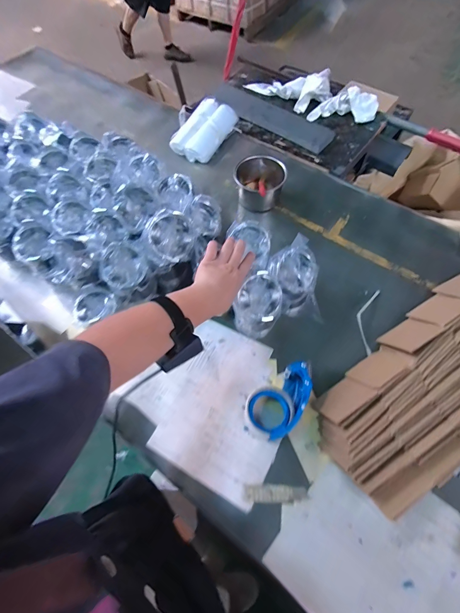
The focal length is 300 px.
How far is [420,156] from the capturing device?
1193 millimetres

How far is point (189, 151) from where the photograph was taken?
34.51 inches

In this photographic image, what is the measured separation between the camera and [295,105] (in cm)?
100.4

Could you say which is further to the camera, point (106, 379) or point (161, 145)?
point (161, 145)

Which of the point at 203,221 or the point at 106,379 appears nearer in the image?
the point at 106,379

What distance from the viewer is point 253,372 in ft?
1.995

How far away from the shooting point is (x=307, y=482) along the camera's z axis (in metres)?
0.513

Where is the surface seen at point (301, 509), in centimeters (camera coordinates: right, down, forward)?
(11.8, 33.5, 49.5)

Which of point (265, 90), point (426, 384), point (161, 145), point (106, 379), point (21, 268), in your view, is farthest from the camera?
point (265, 90)

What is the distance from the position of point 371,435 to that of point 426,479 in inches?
4.03

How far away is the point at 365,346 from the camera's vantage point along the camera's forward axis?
24.42 inches

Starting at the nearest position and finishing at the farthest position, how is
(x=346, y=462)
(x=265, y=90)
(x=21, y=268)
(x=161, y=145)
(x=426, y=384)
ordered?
1. (x=346, y=462)
2. (x=426, y=384)
3. (x=21, y=268)
4. (x=161, y=145)
5. (x=265, y=90)

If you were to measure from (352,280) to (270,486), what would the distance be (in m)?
0.468

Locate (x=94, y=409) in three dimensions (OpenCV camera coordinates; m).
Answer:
(-0.130, 0.098, 0.287)

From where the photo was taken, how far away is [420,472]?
0.470 meters

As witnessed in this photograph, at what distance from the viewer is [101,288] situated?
25.13 inches

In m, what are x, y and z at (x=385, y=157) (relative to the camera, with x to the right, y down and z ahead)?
(0.510, -0.491, 0.987)

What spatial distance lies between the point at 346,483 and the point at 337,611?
166 mm

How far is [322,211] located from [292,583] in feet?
2.505

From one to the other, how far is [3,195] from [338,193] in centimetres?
84.0

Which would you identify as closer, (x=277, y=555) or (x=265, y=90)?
(x=277, y=555)

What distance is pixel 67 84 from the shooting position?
112.3 cm

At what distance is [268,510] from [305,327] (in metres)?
0.341
